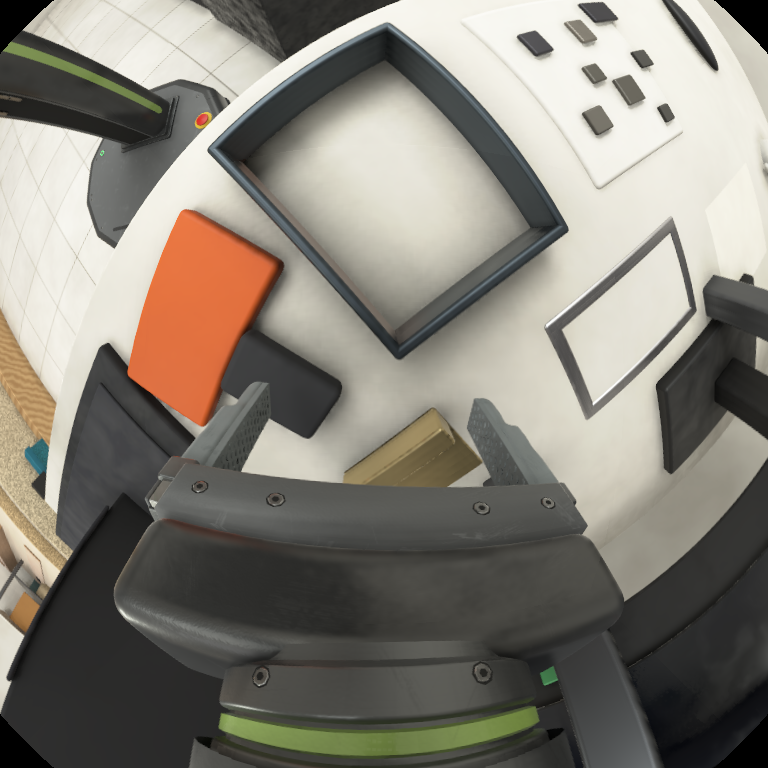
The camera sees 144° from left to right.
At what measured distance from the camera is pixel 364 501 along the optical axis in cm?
6.9

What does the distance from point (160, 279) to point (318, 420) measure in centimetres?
15.8

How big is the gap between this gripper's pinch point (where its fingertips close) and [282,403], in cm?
7.6

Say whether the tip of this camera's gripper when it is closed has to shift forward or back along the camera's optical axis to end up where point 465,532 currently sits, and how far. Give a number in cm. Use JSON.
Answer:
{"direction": "back", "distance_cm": 10.1}

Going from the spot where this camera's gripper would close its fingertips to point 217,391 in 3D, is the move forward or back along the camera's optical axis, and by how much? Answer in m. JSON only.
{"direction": "forward", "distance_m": 0.046}

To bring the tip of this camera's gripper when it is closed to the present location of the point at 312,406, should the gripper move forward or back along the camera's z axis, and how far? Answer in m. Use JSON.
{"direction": "forward", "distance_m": 0.042}

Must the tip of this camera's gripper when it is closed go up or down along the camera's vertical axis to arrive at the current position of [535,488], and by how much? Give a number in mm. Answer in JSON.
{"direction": "down", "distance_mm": 18}

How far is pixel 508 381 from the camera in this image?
230 millimetres

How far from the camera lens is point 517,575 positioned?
5.0 cm

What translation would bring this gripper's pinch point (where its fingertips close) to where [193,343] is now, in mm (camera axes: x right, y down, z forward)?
(-131, -42, 27)

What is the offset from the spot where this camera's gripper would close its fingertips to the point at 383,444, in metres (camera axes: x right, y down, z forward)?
(0.006, 0.037, 0.084)

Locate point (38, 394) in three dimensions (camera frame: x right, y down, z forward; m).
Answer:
(-1.891, 0.057, 0.888)

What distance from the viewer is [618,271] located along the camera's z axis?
19.1 centimetres

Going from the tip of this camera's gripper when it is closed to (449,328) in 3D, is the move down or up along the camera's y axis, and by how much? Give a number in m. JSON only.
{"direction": "up", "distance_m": 0.052}

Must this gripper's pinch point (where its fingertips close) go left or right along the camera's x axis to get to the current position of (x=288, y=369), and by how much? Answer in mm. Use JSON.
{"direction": "left", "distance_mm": 56}

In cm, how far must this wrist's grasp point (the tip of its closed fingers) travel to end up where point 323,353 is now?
7.2

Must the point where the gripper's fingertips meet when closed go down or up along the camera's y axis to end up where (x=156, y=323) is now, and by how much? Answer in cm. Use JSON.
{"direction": "up", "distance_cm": 5.8}

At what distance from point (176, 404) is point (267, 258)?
14.1 cm

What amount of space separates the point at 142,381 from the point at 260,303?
5.16 inches

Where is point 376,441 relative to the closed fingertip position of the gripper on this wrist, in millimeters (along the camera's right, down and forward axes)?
(1, 35, 83)
